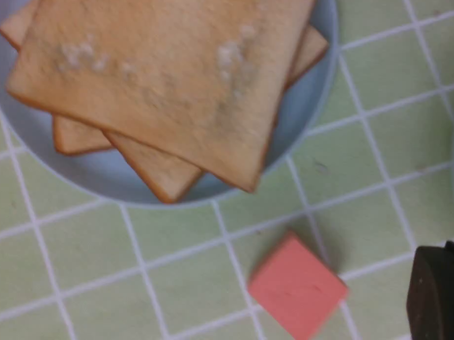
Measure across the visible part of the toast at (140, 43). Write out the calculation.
Actual span ≈ 12.4 cm
Edge pixels: (37, 11), (281, 88)
Span in pixels = √((281 − 37)² + (88 − 11)²) = 256 px
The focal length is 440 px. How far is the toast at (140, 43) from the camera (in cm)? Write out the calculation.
Depth = focal length × actual span ÷ span in pixels = 440 × 12.4 ÷ 256 = 21.3 cm
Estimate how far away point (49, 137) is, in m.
0.249
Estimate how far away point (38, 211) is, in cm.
24.8
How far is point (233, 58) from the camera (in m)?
0.221
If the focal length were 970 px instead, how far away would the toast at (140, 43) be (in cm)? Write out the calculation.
Depth = focal length × actual span ÷ span in pixels = 970 × 12.4 ÷ 256 = 47.0 cm
